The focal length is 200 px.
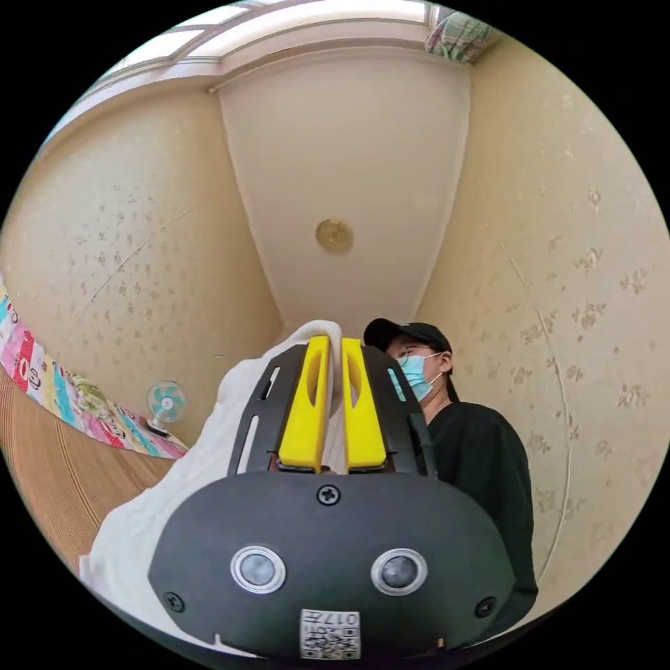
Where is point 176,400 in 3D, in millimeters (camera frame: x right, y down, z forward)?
(-1356, 495, 1247)

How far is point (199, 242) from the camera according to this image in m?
1.456

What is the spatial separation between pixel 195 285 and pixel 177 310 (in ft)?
1.004

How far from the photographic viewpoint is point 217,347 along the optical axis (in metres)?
1.951

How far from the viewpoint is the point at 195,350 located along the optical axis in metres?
1.665

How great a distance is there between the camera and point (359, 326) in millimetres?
3067

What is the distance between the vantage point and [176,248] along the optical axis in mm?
1253

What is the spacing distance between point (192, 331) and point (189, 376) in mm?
452

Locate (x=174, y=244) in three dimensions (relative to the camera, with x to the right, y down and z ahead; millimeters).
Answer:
(-1441, -840, 1215)

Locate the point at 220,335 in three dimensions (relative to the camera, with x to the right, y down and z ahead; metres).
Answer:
(-1.337, -0.066, 1.962)

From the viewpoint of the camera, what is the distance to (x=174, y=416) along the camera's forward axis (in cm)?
121.3

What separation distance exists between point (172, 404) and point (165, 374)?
32.8cm

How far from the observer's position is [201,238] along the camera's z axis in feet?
4.806

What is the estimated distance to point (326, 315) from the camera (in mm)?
2962

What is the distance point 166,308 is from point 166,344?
31.6 centimetres

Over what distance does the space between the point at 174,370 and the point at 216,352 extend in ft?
1.794

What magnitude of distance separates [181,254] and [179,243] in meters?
0.100

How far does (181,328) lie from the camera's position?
1475 mm
